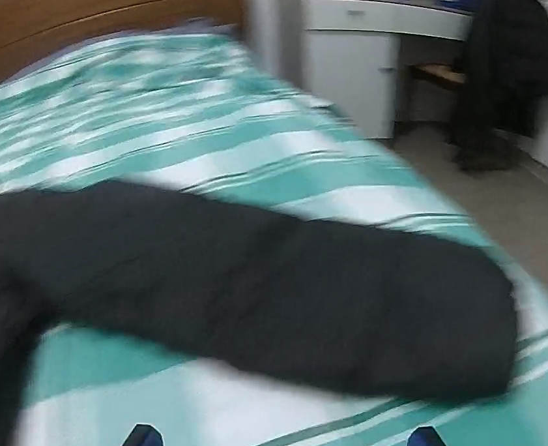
Estimate depth: point (406, 320).
Answer: 23.3cm
Find the depth of point (494, 439).
Answer: 18.5cm
Depth to point (310, 399), please.
Answer: 22.5cm
which of point (39, 236) and point (382, 197) does the camera see from farther away
Answer: Point (382, 197)
Compute the depth of point (169, 199) in camera coordinates.
Answer: 38.8cm
How far back from the lens is point (14, 238)?
Answer: 37.1cm
